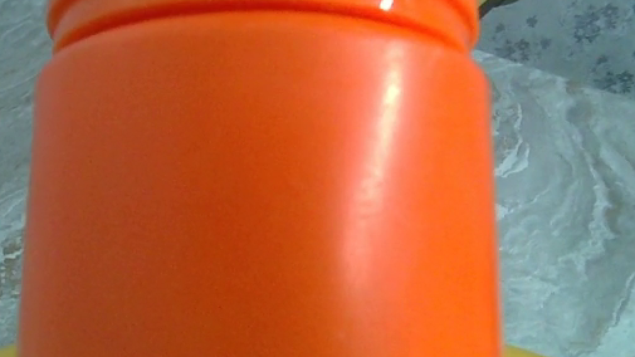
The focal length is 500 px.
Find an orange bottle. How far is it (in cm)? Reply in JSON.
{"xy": [260, 259], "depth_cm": 4.5}
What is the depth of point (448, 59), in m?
0.05
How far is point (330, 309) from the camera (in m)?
0.04
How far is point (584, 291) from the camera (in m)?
0.34
